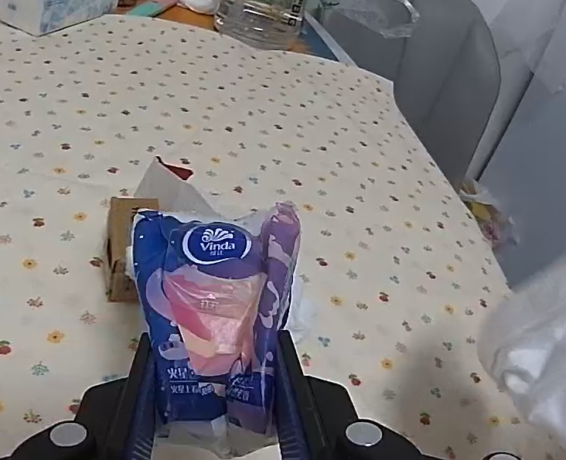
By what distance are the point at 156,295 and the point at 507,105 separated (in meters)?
1.411

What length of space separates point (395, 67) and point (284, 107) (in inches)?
26.05

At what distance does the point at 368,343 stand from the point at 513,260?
117.2cm

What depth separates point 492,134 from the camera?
133.9 cm

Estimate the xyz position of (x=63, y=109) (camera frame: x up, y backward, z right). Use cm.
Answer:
(9.9, -34.9, -17.6)

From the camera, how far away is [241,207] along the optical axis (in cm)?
32.2

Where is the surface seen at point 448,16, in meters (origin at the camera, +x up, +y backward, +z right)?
(0.495, -0.998, 0.405)

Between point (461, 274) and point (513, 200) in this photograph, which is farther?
point (513, 200)

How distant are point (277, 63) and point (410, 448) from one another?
1.815ft

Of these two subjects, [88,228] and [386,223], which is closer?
[88,228]

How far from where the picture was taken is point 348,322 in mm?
274

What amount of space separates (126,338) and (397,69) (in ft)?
3.225

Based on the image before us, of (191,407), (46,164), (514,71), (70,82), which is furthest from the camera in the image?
(514,71)

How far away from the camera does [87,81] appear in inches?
15.52

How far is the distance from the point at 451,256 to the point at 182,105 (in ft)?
0.871

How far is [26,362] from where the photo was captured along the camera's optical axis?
0.609 feet

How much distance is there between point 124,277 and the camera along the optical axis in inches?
8.85

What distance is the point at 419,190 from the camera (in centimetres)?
43.5

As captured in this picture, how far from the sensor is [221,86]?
0.468 metres

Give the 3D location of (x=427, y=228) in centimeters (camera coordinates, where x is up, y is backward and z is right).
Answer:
(0.1, -38.5, 12.1)

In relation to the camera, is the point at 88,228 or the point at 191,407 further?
the point at 88,228

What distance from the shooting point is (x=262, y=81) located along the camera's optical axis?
511 millimetres

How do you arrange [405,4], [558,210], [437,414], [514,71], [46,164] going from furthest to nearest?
[514,71]
[558,210]
[405,4]
[46,164]
[437,414]
